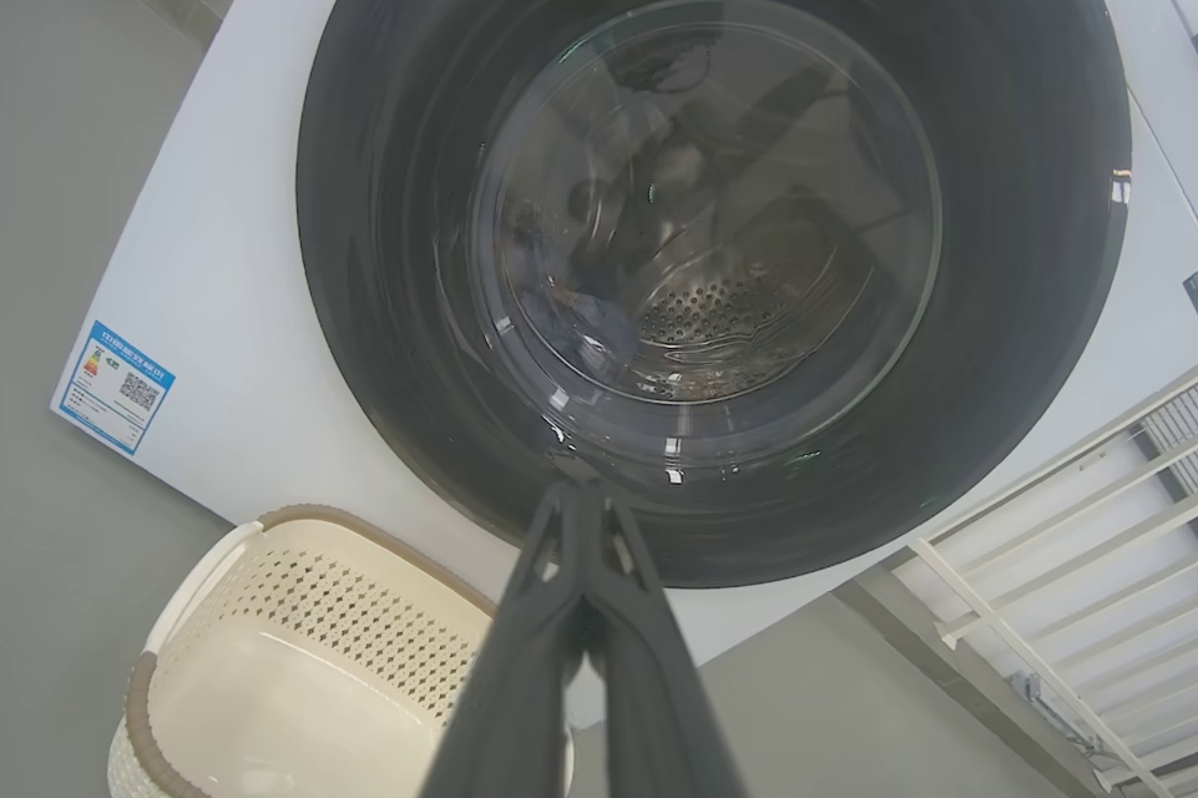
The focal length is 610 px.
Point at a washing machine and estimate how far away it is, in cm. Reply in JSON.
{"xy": [719, 231], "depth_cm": 41.4}
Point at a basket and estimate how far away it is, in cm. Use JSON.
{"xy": [316, 636], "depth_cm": 55.2}
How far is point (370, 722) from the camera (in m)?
0.542
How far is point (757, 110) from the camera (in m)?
0.367
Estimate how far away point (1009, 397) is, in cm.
38.5
